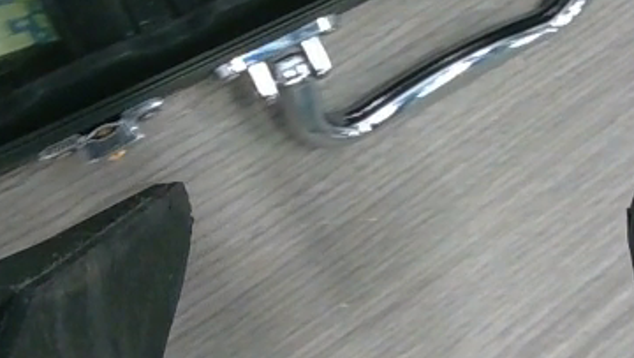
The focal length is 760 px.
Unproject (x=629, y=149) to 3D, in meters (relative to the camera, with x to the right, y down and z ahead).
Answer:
(0.107, -0.010, 0.250)

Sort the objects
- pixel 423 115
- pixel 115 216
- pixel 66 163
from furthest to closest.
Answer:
pixel 423 115 > pixel 66 163 > pixel 115 216

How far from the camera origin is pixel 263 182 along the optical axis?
22.5 centimetres

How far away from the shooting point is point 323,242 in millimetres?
229

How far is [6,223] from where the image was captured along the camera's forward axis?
0.21m

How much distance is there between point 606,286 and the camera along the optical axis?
0.25 meters

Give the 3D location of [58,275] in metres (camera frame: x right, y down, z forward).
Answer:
(-0.032, 0.012, 0.103)

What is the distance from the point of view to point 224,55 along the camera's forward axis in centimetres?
18.5

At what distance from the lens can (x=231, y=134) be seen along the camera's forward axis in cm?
22.3

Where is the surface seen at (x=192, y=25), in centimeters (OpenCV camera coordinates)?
(-2.9, -3.7, 18.3)

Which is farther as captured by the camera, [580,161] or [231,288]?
[580,161]

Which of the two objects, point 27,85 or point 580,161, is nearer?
point 27,85

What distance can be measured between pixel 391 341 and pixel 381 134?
0.205 feet

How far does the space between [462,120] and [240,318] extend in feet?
0.29

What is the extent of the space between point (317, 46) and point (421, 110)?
0.176 feet

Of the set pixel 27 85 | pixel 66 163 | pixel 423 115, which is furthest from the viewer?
pixel 423 115

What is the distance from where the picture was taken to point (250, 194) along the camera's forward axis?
0.736ft

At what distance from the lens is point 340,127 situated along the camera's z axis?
21.8 cm

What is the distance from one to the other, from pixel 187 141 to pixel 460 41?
3.51 inches

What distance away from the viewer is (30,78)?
0.608ft

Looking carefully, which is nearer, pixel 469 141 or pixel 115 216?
pixel 115 216

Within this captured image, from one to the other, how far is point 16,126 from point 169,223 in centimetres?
5.6

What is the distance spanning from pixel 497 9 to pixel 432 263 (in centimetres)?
8.4
